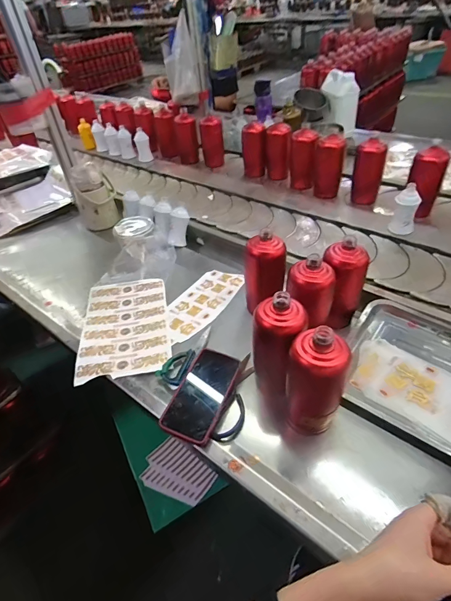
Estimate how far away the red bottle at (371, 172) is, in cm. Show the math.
Edge pixels: (375, 138), (361, 206)
Physical size ~ 20.5 cm
Size in pixels = sqrt((375 - 361)**2 + (206 - 138)**2) = 69 px
Focal length ~ 340 px
Depth = focal length * physical size / size in pixels = 340 * 20.5 / 69 = 101.0 cm
